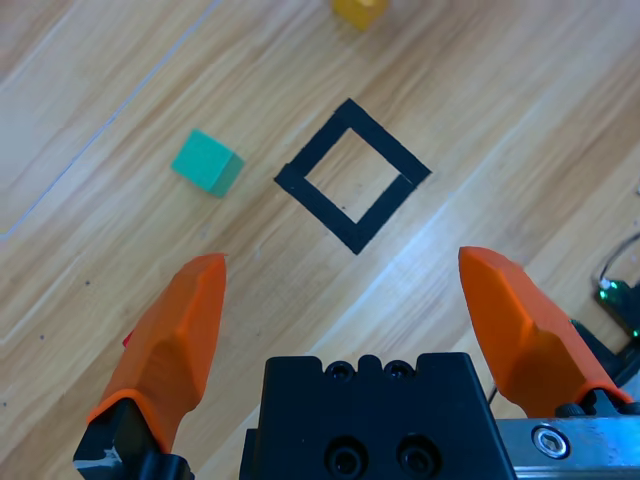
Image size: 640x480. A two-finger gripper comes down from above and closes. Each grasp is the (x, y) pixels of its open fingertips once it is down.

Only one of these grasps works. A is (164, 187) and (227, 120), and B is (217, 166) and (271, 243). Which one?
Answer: A

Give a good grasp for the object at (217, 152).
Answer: [[179, 143], [247, 191]]

